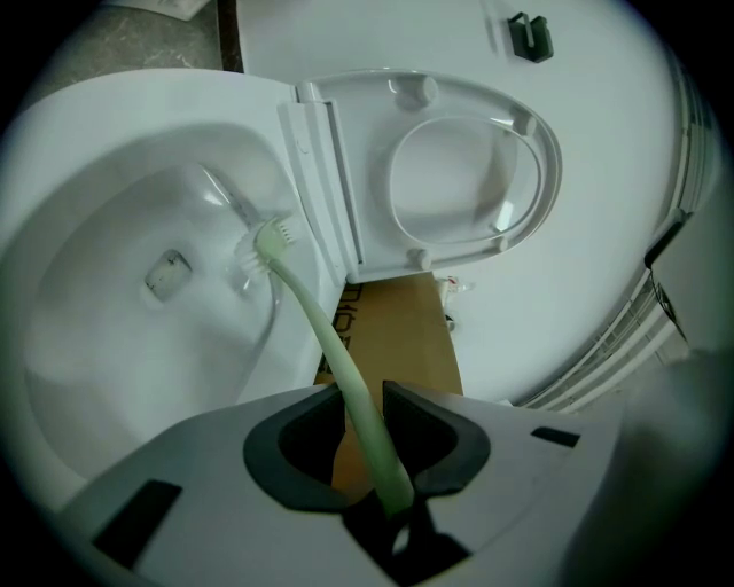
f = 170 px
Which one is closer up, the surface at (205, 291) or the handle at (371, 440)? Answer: The handle at (371, 440).
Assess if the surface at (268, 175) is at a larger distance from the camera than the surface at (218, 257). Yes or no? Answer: No.
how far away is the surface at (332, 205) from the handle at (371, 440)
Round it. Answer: 30 centimetres.
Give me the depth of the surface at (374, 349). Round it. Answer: 32 centimetres.
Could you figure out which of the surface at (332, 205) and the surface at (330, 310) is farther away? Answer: The surface at (330, 310).
